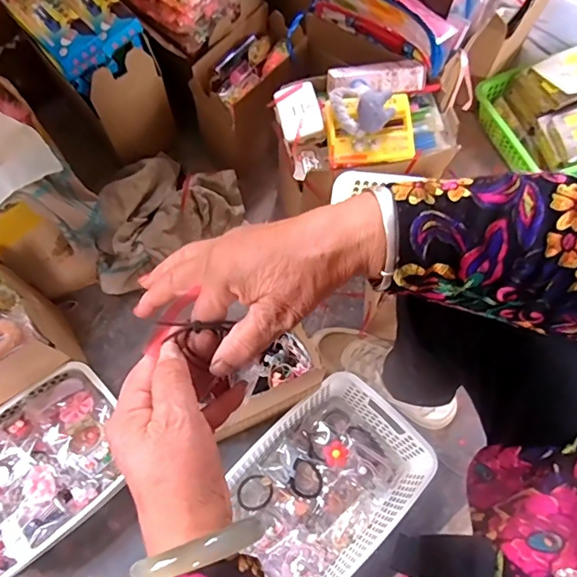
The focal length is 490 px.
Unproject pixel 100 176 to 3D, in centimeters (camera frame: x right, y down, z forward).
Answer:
(-41.9, -24.7, 109.1)

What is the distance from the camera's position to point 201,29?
2.692 ft

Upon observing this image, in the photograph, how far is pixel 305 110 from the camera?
733mm

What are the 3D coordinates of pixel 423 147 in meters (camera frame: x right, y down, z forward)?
(0.189, -0.196, 0.720)

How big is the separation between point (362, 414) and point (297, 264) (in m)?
0.533

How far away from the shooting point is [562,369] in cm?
38.4

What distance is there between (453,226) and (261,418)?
517 mm

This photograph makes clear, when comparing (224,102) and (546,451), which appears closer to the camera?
(546,451)

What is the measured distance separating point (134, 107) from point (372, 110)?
16.74 inches

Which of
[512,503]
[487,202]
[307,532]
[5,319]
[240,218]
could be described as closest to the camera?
[487,202]

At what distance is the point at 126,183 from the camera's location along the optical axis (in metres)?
0.832

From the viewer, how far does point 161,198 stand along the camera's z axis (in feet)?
2.853

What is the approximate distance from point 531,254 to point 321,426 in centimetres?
51.3

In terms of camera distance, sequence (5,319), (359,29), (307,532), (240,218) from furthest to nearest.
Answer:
(240,218)
(359,29)
(307,532)
(5,319)

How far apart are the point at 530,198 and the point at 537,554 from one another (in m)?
0.190

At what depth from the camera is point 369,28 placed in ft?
2.541

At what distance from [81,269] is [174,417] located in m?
0.620

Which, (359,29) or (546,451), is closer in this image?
(546,451)

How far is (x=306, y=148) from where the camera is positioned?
73.2 centimetres

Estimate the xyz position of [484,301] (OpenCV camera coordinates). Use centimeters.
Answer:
(12.0, 0.9, 30.9)

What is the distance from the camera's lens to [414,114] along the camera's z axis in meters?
0.731

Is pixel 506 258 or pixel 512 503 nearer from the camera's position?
pixel 506 258

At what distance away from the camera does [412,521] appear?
70.6 centimetres
